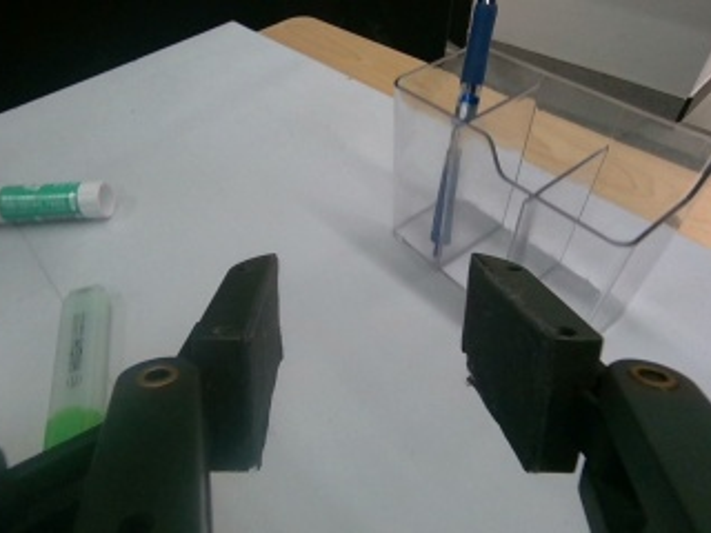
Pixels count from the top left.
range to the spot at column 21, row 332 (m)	0.27
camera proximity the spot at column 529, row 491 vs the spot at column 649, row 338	spot at column 529, row 491
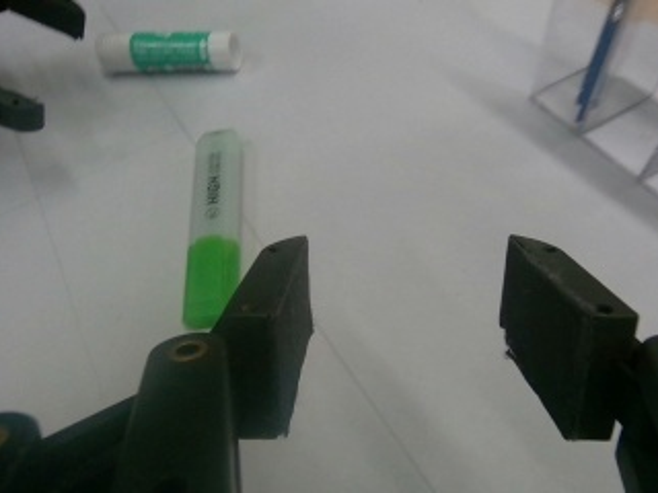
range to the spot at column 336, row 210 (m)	0.24
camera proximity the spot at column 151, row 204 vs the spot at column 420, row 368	spot at column 420, row 368
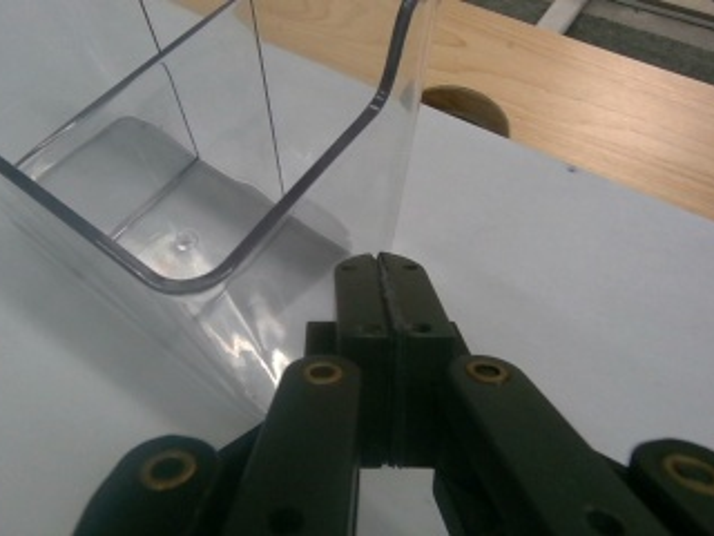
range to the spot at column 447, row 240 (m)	0.17
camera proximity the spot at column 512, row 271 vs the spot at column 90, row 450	spot at column 90, row 450
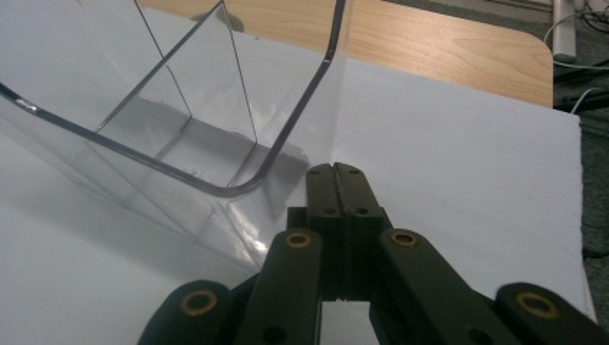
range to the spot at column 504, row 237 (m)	0.14
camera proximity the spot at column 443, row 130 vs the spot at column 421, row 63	spot at column 443, row 130
